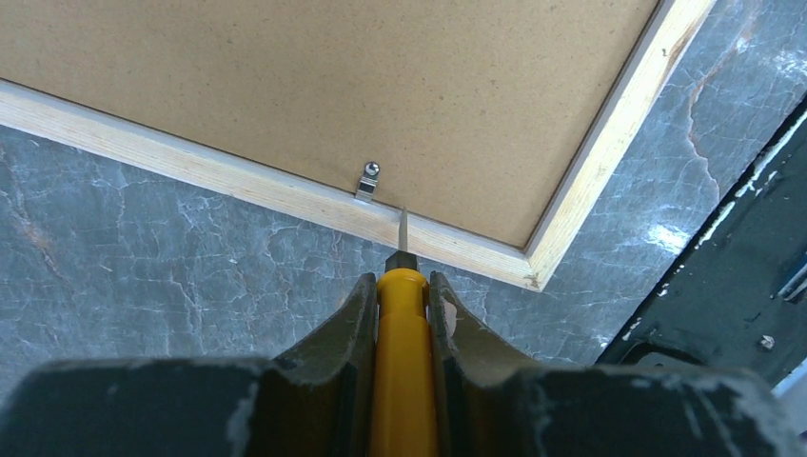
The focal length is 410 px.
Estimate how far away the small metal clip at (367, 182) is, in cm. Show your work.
Real span ≈ 1.9 cm
Edges: (362, 200), (374, 162)
Apparent span = √((374 − 362)² + (200 − 162)²) = 40 px
Distance from the camera = focal length × real span / apparent span = 410 × 1.9 / 40 = 19.5 cm
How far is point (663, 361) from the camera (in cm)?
24.9
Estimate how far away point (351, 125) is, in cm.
18.4
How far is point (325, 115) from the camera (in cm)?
18.2
